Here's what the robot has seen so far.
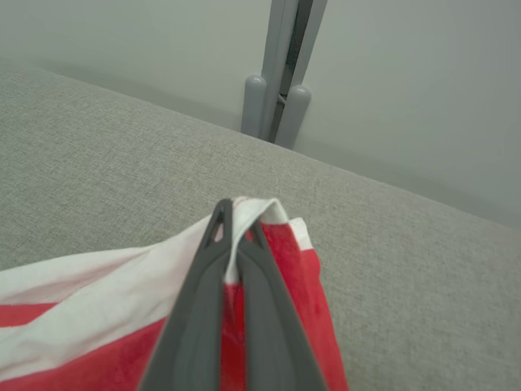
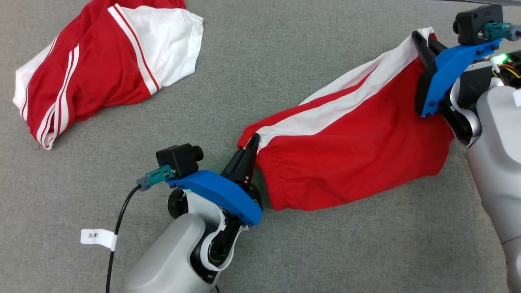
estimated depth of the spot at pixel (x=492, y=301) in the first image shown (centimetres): 18
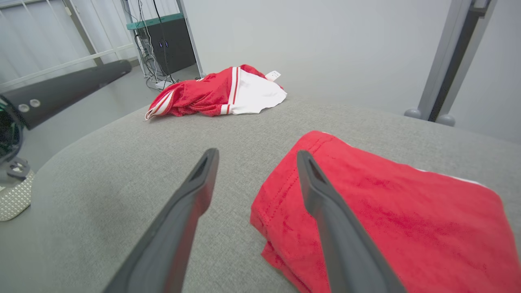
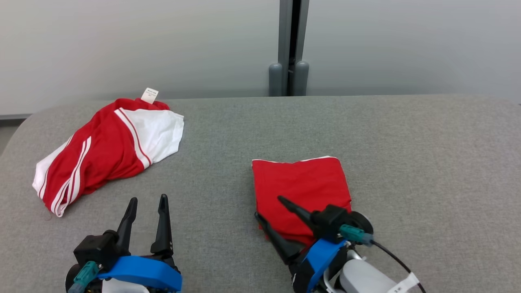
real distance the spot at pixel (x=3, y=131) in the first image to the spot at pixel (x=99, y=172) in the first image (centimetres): 9
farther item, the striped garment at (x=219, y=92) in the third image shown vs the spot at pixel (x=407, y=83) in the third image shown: spot at pixel (x=407, y=83) in the third image shown
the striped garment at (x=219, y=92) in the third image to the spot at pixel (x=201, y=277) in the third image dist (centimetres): 31
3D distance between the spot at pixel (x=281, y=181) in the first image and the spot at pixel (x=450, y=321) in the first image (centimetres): 14
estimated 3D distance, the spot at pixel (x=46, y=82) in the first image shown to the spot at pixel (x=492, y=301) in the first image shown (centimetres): 40
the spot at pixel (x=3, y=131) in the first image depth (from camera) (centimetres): 19
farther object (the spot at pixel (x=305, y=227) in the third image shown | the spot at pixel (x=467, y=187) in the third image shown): spot at pixel (x=467, y=187) in the third image shown
